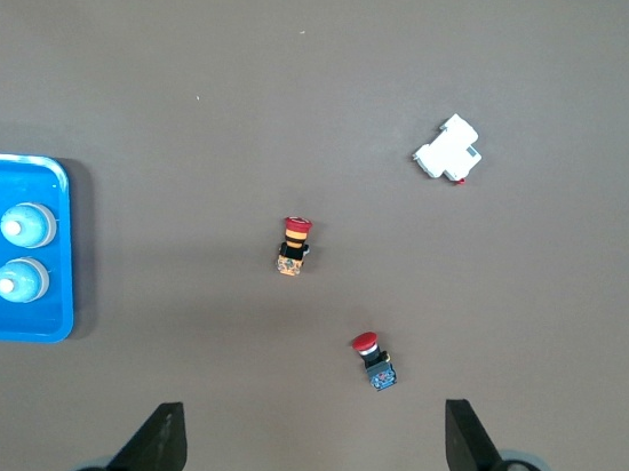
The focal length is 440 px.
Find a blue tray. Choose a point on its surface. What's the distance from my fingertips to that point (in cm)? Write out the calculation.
Where the fingertips would meet: at (315, 408), depth ≈ 16.4 cm
Blue tray: at (10, 180), depth ≈ 62.2 cm
Ahead = object depth - fingertip depth = 62.2 - 16.4 = 45.8 cm
Right of the fingertips ≈ -46.3 cm
Down from the fingertips ≈ -15.6 cm
Total distance = √(ahead² + right² + down²) = √(45.8² + (-46.3)² + (-15.6)²) = 67.0 cm
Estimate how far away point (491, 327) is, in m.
0.643
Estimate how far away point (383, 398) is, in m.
0.662
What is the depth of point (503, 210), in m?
0.618
